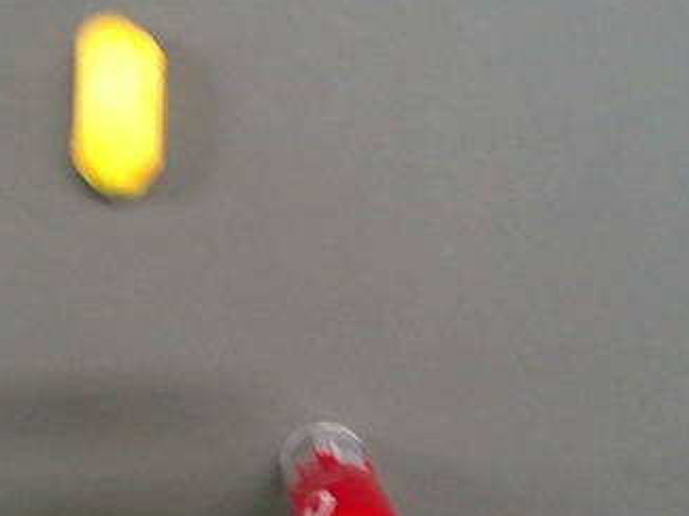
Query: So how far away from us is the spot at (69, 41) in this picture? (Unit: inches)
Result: 16.4 inches.
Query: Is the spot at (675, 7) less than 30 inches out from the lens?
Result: Yes.
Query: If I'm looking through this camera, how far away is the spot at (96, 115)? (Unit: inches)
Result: 15.1 inches.
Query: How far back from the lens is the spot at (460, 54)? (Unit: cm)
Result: 45.7 centimetres.
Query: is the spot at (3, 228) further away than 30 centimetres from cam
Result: Yes.
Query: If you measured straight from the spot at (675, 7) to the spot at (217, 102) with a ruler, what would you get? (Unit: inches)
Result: 9.7 inches.
